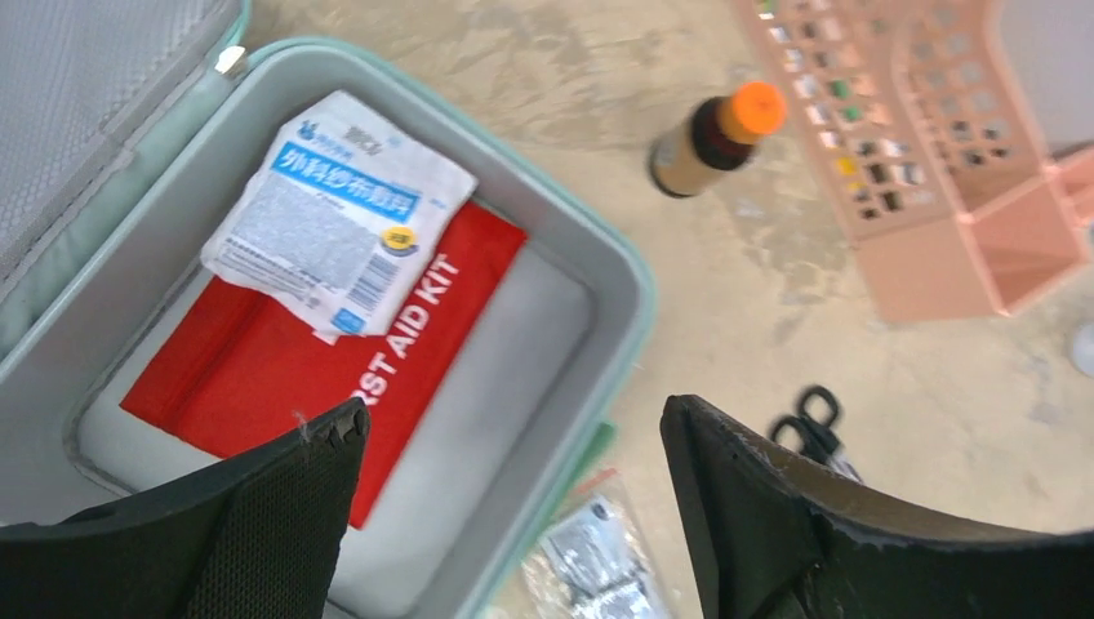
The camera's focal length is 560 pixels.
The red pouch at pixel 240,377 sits 29 centimeters from the camera.
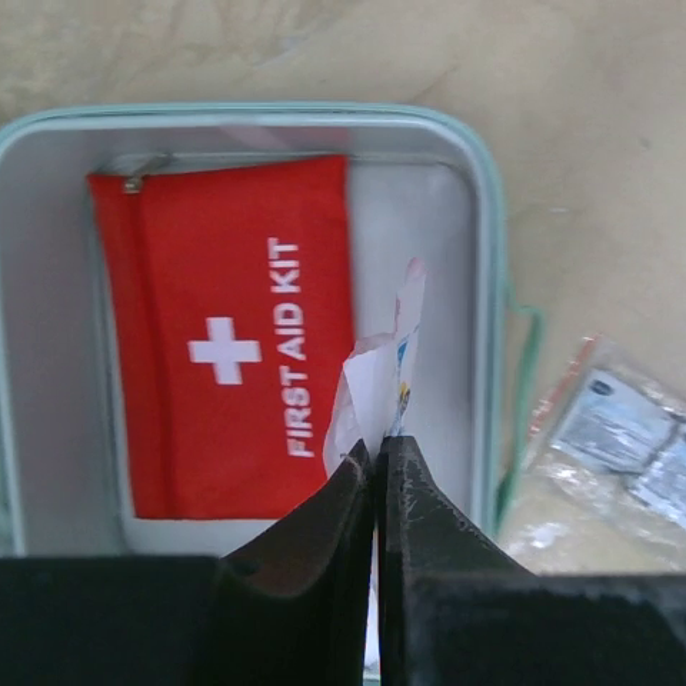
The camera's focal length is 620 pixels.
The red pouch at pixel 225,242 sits 31 centimeters from the camera.
